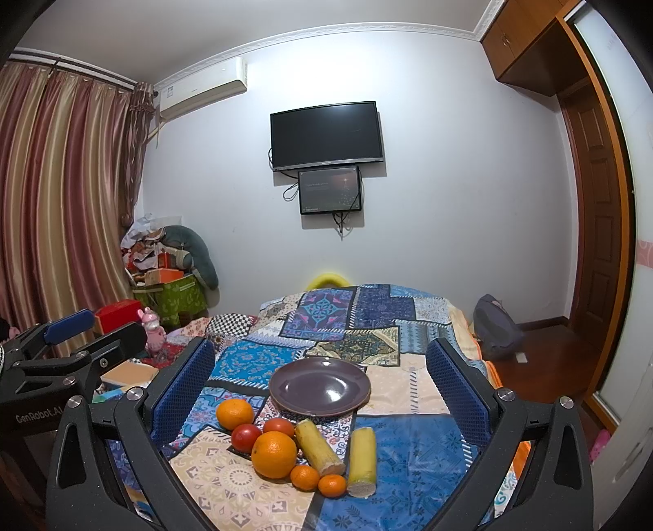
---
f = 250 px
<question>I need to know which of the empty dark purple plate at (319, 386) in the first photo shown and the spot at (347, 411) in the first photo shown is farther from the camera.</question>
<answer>The empty dark purple plate at (319, 386) in the first photo shown</answer>
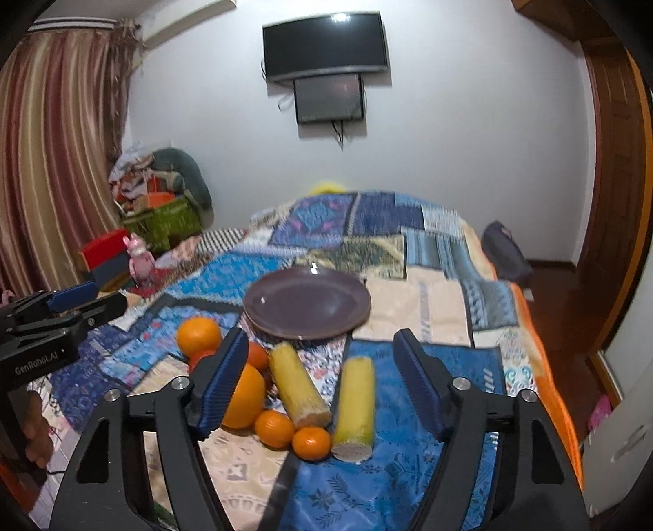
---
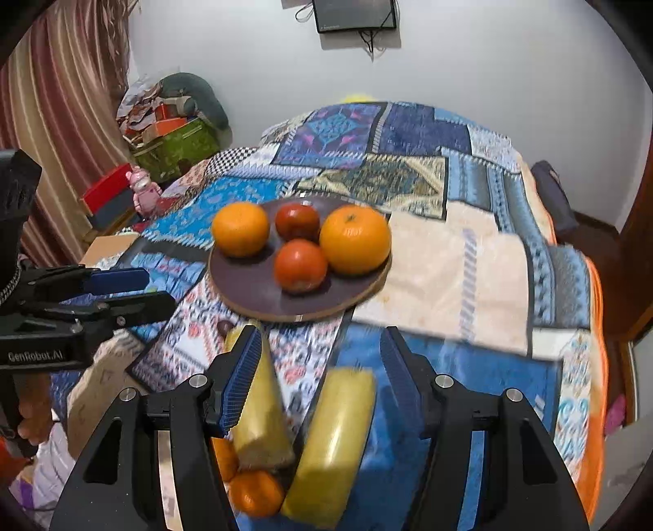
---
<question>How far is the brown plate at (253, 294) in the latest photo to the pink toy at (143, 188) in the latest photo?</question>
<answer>3 feet</answer>
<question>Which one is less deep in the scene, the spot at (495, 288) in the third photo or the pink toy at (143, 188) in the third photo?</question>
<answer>The spot at (495, 288) in the third photo</answer>
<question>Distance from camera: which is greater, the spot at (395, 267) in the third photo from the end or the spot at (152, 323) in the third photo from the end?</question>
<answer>The spot at (395, 267) in the third photo from the end</answer>
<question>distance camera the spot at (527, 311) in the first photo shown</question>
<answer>5 feet</answer>
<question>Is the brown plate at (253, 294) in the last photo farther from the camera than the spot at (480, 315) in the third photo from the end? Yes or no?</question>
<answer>No</answer>
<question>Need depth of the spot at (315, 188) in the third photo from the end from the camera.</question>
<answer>5 feet</answer>
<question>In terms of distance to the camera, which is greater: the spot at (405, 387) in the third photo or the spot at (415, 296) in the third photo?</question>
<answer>The spot at (415, 296) in the third photo</answer>
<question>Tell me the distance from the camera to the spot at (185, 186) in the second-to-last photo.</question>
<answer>5 feet</answer>
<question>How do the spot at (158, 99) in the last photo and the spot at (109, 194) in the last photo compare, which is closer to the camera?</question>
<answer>The spot at (109, 194) in the last photo</answer>
